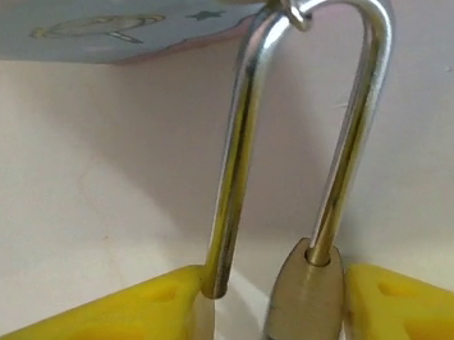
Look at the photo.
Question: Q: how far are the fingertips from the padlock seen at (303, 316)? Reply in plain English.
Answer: The distance separating the padlock seen at (303, 316) from the fingertips is 0.4 inches.

